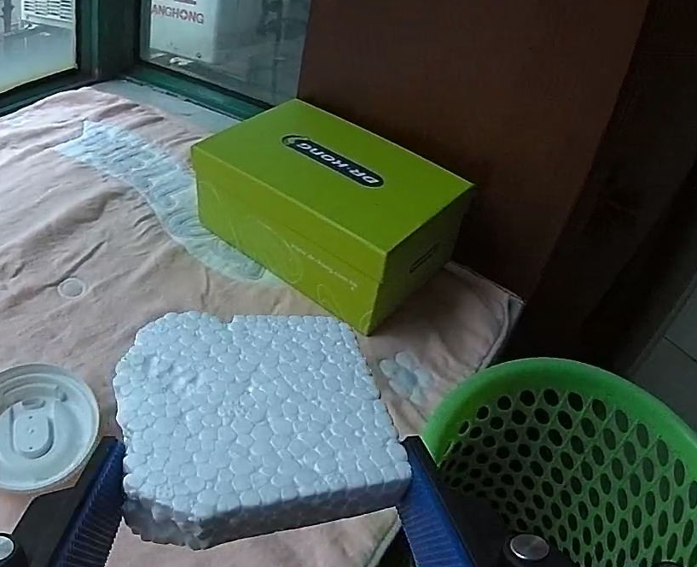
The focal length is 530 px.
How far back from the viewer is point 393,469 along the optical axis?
0.106 m

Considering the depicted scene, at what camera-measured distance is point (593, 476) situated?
40.8cm

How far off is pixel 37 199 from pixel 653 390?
0.860 metres

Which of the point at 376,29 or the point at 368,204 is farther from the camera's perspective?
the point at 376,29

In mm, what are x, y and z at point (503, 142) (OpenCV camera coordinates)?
(141, -125, 444)

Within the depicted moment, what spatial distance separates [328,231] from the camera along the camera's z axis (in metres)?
0.383

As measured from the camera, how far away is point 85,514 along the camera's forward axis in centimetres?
7.6

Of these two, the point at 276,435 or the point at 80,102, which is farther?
the point at 80,102

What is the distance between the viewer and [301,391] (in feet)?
0.387

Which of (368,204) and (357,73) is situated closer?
(368,204)

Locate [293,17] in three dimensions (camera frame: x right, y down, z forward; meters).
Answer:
(-0.104, -0.617, 1.105)

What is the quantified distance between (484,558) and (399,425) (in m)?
0.281

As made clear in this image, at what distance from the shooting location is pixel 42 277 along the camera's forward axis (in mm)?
394

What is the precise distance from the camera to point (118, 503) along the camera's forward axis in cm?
9.0

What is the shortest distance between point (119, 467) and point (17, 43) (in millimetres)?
829

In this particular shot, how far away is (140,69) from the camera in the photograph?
31.55 inches

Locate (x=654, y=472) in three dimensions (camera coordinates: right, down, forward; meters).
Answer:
(0.261, 0.147, 0.363)

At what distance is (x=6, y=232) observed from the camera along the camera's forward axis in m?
0.430

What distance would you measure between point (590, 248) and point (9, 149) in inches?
32.79

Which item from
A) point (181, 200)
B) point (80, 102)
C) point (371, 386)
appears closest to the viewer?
point (371, 386)

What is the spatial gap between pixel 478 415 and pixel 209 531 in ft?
1.003

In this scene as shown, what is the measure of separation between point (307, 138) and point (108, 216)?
209mm

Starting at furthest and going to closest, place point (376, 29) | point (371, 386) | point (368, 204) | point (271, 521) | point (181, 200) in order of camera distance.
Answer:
1. point (181, 200)
2. point (376, 29)
3. point (368, 204)
4. point (371, 386)
5. point (271, 521)
